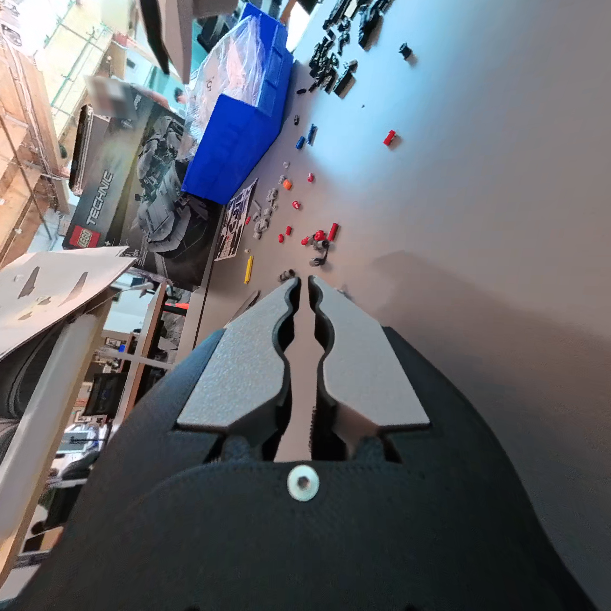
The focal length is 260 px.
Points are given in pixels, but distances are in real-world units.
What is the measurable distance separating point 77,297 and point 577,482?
0.439m

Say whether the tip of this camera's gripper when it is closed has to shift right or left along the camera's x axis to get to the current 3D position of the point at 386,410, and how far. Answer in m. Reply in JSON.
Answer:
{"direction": "right", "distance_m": 0.021}

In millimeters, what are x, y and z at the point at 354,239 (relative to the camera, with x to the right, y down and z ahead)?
(39, -52, 201)

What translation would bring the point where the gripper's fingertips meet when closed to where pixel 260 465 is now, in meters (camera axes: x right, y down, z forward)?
(-0.009, 0.048, -0.100)

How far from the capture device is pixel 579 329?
0.089 meters

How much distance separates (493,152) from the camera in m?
0.130

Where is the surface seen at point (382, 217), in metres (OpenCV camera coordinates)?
(0.055, -0.063, 0.183)

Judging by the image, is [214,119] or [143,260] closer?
[214,119]

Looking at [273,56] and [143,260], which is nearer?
[273,56]

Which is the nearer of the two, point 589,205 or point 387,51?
point 589,205

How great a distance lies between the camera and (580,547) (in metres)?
0.077

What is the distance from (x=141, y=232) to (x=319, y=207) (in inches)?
19.14

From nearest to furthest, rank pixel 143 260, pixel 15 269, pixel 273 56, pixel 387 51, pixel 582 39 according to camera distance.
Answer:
1. pixel 582 39
2. pixel 387 51
3. pixel 15 269
4. pixel 273 56
5. pixel 143 260

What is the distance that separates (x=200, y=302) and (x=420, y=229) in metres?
0.532

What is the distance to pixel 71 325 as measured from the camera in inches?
11.61

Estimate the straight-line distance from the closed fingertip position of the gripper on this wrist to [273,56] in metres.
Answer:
0.484

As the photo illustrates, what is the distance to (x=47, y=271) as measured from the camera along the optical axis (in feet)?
1.205

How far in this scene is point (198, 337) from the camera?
0.517 meters

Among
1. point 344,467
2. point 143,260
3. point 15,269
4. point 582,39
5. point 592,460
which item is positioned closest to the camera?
point 344,467

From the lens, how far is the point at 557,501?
0.083m

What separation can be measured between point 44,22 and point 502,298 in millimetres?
5680

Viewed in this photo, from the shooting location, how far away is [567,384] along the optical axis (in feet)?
0.289

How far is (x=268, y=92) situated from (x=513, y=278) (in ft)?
1.541

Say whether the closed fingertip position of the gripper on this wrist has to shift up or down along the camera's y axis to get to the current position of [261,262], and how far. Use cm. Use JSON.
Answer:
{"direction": "up", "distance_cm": 4.3}

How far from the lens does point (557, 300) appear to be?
0.314 ft

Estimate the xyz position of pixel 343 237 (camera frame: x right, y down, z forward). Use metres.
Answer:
(0.032, -0.057, 0.214)

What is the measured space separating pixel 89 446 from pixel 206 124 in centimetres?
383.2
